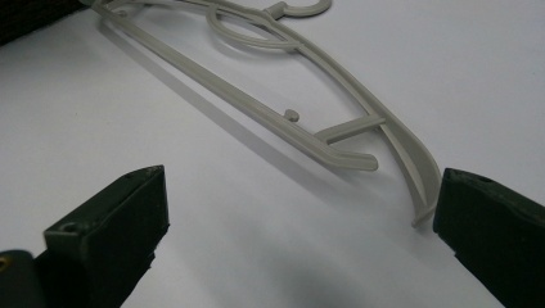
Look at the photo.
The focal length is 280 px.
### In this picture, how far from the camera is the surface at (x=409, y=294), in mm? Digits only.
134

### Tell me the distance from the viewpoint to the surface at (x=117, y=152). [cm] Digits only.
20.3

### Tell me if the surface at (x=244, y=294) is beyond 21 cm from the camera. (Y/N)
N

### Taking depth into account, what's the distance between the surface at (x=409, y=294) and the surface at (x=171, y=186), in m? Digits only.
0.148

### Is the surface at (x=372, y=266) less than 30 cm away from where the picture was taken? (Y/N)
Y

